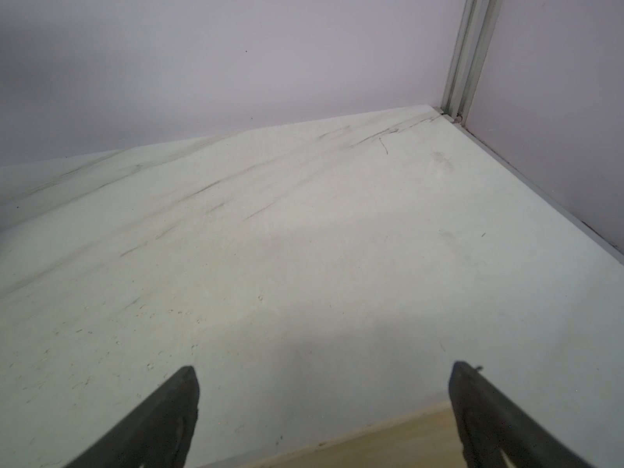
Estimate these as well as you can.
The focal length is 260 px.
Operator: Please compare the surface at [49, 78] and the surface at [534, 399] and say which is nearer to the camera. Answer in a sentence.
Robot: The surface at [49, 78] and the surface at [534, 399] differ in depth, and the closer of them is the surface at [534, 399].
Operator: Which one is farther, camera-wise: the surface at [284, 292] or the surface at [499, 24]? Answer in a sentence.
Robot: Seen from the camera, of the surface at [284, 292] and the surface at [499, 24] the further one is the surface at [499, 24].
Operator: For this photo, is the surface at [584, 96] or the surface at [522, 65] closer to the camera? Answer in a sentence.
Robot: In the comparison between the surface at [584, 96] and the surface at [522, 65], the closer to the camera is the surface at [584, 96].
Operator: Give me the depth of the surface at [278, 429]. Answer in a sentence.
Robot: The distance between the lens and the surface at [278, 429] is 13.5 centimeters.
